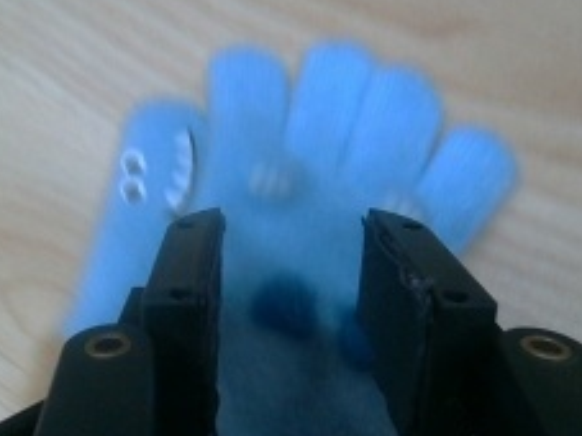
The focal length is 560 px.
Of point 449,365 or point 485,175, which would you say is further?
point 485,175

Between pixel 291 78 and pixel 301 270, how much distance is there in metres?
0.06

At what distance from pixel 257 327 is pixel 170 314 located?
28 mm

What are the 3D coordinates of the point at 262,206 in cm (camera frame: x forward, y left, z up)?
(10.6, 0.6, 0.2)

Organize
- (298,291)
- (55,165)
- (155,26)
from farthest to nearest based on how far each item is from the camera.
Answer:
(155,26) → (55,165) → (298,291)

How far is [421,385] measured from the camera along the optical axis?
2.86 inches

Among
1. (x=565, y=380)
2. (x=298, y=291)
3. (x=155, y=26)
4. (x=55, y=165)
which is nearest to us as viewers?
(x=565, y=380)

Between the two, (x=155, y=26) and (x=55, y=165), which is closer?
(x=55, y=165)

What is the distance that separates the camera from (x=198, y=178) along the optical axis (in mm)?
123

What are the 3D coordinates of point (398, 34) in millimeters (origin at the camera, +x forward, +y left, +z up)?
(158, -29, 50)

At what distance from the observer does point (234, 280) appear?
0.325 ft

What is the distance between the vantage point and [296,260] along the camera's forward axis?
99 millimetres

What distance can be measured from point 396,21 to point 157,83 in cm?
6.9

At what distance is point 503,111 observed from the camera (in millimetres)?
150

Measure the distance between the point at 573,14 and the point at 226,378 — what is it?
0.477 feet

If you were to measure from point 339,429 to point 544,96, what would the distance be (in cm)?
10.9

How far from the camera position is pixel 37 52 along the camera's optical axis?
0.469 ft

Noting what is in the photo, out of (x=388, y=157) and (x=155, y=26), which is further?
(x=155, y=26)

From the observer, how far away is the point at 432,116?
0.450 feet

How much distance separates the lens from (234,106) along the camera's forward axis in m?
0.13

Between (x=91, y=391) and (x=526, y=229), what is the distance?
109 mm

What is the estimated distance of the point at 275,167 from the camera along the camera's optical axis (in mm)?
116

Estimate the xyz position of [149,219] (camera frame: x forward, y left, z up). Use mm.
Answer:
(119, 31, 0)
